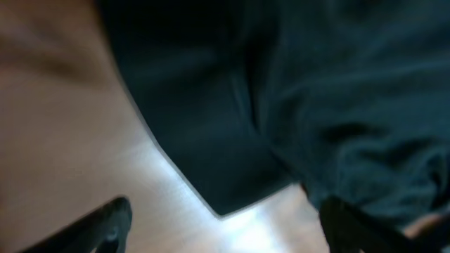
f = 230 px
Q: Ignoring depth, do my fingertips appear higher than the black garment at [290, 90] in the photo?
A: no
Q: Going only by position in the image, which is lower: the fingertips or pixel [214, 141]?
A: the fingertips
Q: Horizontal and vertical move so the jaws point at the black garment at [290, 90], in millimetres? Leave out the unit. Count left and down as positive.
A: (-46, -24)
